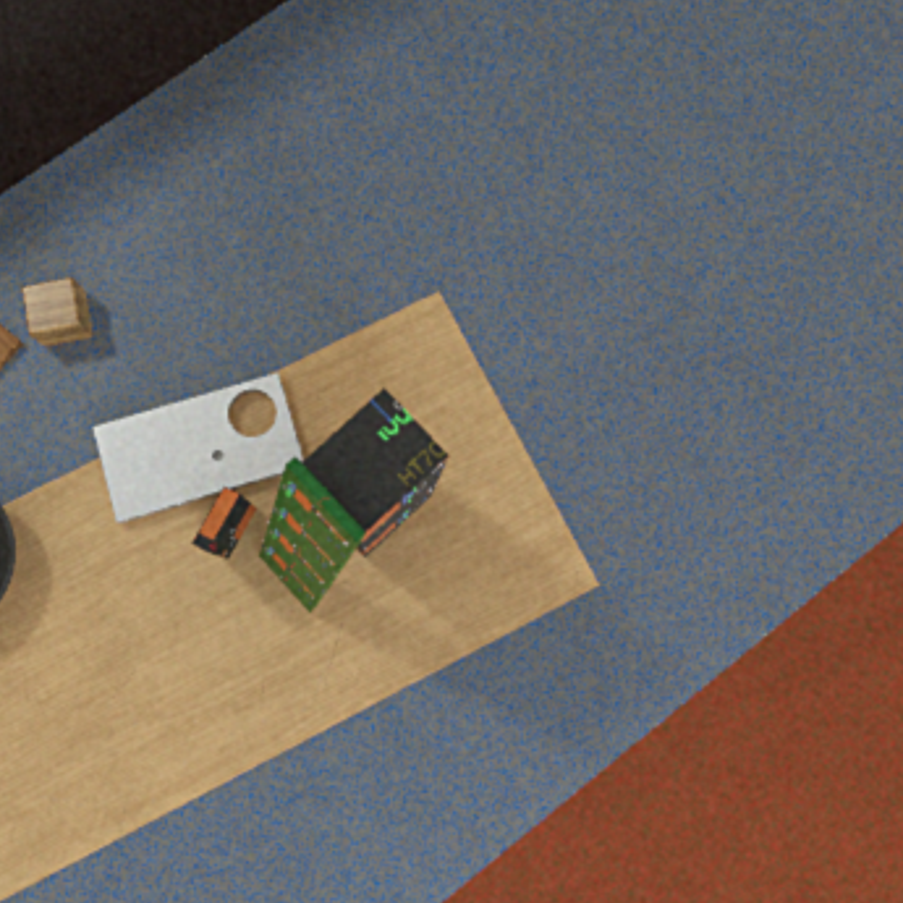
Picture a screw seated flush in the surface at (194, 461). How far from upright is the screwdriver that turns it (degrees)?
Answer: 0°
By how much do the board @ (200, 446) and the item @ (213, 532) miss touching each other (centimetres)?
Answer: 1.0 cm
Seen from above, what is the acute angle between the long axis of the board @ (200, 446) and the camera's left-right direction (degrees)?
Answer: 18°
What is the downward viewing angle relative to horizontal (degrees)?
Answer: 80°
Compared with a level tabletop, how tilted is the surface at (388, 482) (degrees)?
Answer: 1°
